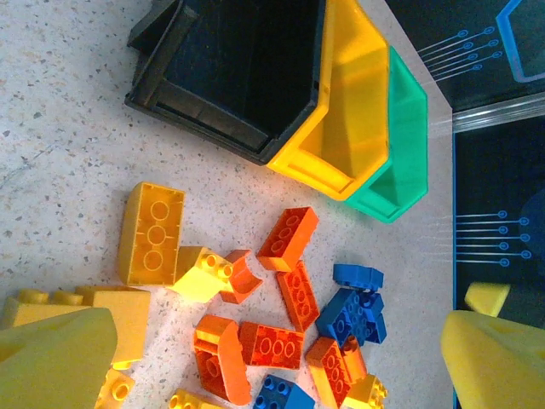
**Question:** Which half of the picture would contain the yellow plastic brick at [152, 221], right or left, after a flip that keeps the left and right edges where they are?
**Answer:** left

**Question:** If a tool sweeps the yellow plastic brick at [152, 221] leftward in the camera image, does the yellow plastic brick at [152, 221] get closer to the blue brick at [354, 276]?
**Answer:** no

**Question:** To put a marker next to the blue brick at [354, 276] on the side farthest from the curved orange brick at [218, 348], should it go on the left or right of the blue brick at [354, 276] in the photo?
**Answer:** right

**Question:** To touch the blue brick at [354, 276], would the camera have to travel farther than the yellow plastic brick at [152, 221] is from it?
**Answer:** yes

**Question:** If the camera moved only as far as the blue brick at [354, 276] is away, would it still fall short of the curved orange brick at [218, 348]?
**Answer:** no

